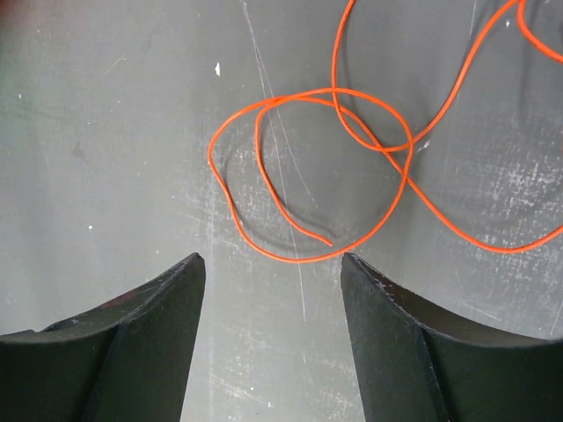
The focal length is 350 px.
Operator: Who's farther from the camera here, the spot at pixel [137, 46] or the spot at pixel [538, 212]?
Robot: the spot at pixel [137, 46]
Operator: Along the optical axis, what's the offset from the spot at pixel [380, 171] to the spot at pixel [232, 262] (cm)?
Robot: 5.0 cm
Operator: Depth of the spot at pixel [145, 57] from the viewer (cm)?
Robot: 20.0 cm
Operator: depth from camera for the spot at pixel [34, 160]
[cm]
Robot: 26.3 cm
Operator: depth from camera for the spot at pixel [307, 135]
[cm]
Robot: 17.7 cm
